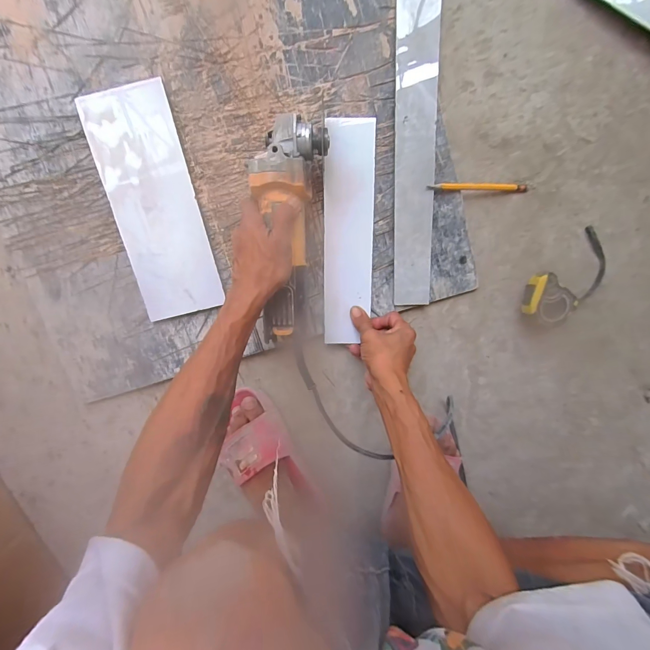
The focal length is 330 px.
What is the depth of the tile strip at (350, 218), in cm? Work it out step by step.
Opposite edges: (350, 117), (345, 344)
True span ≈ 31.0 cm
Span in pixels = √((350 - 345)² + (344 - 117)²) = 227 px
Depth = focal length · true span / span in pixels = 330 · 31.0 / 227 = 45.1 cm
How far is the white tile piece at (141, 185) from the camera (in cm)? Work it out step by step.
Opposite edges: (117, 86), (184, 315)
True span ≈ 32.4 cm
Span in pixels = √((184 - 117)² + (315 - 86)²) = 239 px
Depth = focal length · true span / span in pixels = 330 · 32.4 / 239 = 44.7 cm
